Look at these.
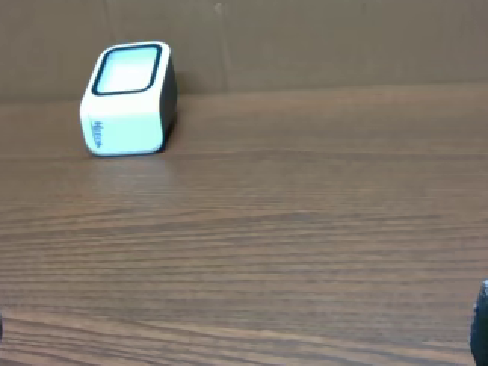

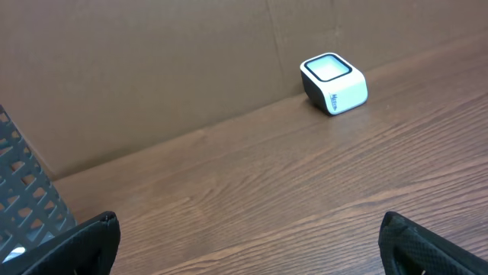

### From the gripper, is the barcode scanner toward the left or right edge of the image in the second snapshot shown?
right

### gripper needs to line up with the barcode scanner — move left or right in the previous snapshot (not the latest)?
left

